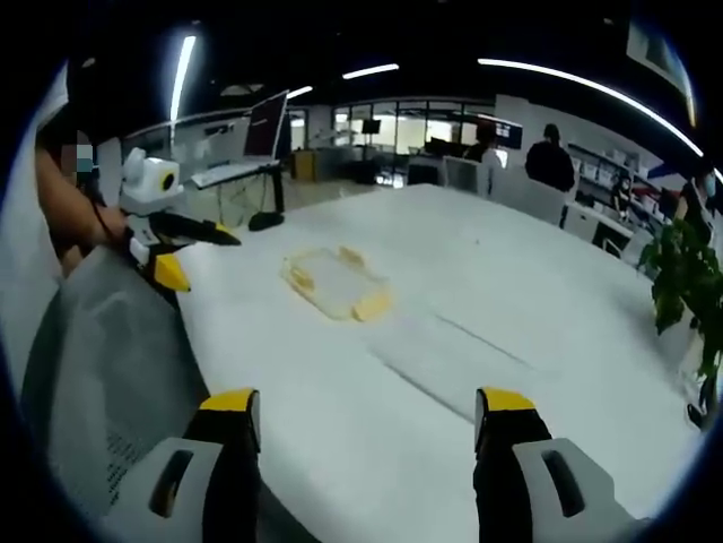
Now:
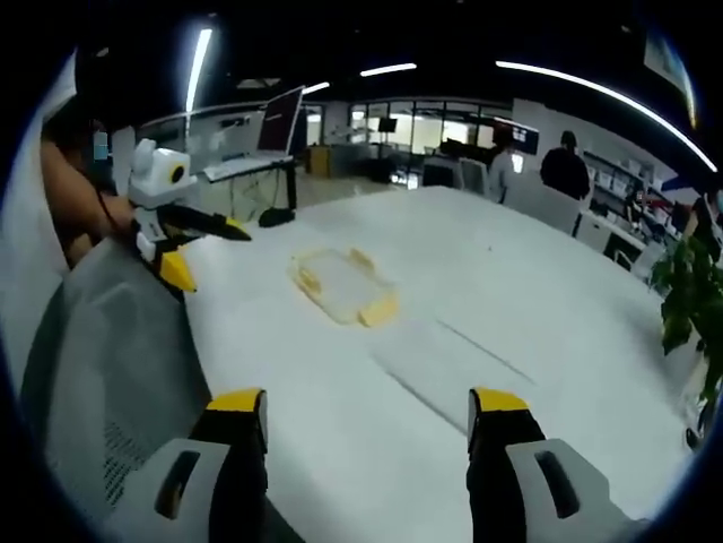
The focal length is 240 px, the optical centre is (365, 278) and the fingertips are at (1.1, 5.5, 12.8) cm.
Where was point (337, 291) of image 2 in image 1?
[329, 288]
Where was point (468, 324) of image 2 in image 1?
[462, 315]
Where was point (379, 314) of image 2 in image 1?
[372, 308]
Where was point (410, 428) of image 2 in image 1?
[413, 419]
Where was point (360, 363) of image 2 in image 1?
[356, 358]
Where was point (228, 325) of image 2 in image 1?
[222, 326]
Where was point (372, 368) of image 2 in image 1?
[369, 361]
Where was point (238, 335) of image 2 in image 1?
[233, 335]
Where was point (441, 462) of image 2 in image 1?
[444, 454]
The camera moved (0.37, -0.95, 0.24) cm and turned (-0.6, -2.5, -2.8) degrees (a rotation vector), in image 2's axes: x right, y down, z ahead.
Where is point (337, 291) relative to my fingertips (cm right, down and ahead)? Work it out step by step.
Same point in image 1: (329, 288)
Lens distortion: small
Corrected for the turn = (329, 288) rotated by (0.6, 2.5, 2.8) degrees = (339, 284)
Shift in y = 284 - 291 = -7 px, too small to triangulate
Depth ≈ 35.8 cm
Right of the camera = (x - centre x) · depth / focal length = (337 - 365) · 35.8 / 240 = -4.2 cm
Down from the camera = (y - centre y) · depth / focal length = (291 - 278) · 35.8 / 240 = 1.9 cm
From the fingertips = (right, down, depth) - fingertips = (-4.2, 1.9, 35.8) - (1.1, 5.5, 12.8) = (-5.3, -3.6, 23.0) cm
Between the fingers? no
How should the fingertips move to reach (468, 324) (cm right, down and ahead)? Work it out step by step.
Same point in image 1: (462, 315)
Lens distortion: small
Corrected for the turn = (462, 315) rotated by (0.6, 2.5, 2.8) degrees = (472, 318)
Shift in y = 318 - 324 = -6 px, too small to triangulate
Depth ≈ 31.1 cm
Right of the camera ≈ 14.4 cm
Down from the camera ≈ 6.4 cm
From the fingertips = (right, down, depth) - fingertips = (14.4, 6.4, 31.1) - (1.1, 5.5, 12.8) = (13.3, 0.9, 18.3) cm
Between the fingers? no
